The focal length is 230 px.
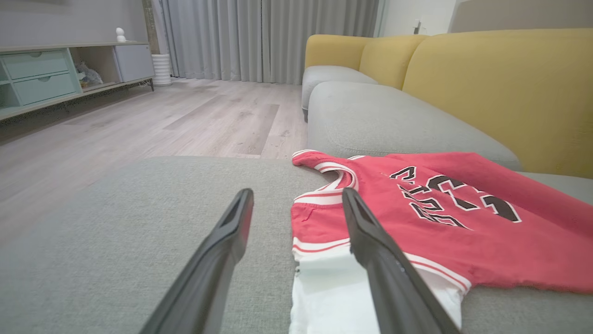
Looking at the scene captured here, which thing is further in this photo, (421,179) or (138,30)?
(138,30)

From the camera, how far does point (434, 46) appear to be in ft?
3.80

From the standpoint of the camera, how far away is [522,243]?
0.755ft

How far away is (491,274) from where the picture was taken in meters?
0.19

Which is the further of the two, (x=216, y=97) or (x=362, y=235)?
(x=216, y=97)

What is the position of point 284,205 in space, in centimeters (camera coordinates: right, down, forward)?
(-1.5, 3.5, 28.1)

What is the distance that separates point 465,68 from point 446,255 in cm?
103.7

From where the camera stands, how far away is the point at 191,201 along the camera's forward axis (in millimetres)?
290

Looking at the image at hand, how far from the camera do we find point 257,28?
9.970 feet

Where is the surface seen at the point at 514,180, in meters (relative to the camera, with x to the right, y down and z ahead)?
(0.284, 0.004, 0.285)

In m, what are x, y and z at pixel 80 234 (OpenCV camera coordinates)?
(-0.237, 0.062, 0.238)

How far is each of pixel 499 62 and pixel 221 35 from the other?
3299mm

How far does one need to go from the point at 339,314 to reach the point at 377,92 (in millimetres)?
1142

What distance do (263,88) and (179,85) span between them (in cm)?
104.5

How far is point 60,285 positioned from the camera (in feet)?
0.60

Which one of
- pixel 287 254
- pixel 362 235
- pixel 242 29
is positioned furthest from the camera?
pixel 242 29

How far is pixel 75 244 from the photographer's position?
0.736 feet

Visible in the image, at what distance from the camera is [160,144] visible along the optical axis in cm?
129.9

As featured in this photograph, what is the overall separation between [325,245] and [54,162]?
150.4 cm

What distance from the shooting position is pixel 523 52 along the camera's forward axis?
66.5 centimetres

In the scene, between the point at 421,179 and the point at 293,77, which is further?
the point at 293,77

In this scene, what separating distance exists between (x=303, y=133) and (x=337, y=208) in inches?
53.91

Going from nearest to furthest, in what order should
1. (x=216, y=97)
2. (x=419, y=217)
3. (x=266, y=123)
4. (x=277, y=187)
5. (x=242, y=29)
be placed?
1. (x=419, y=217)
2. (x=277, y=187)
3. (x=266, y=123)
4. (x=216, y=97)
5. (x=242, y=29)
